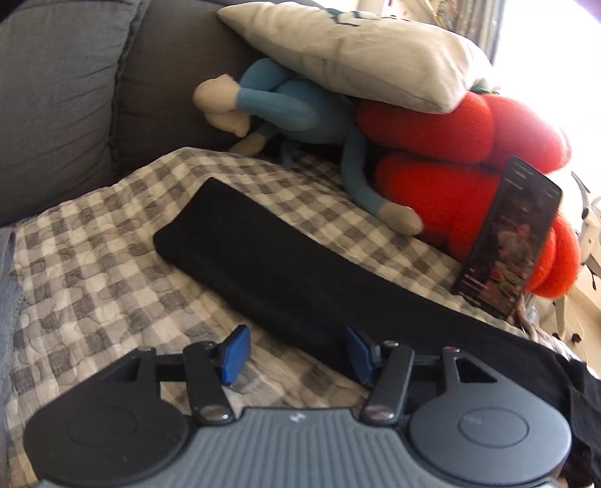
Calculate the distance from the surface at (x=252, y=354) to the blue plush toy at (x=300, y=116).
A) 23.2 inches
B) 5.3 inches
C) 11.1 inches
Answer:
C
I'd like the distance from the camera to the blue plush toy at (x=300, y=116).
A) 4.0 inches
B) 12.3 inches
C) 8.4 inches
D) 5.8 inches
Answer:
B
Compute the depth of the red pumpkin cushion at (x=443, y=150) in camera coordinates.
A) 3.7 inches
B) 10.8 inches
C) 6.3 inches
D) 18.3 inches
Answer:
B
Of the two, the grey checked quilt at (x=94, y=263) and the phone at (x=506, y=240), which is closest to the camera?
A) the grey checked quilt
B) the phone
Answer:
A
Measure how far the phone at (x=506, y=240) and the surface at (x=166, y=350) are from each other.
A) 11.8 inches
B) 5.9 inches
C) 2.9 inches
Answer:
A
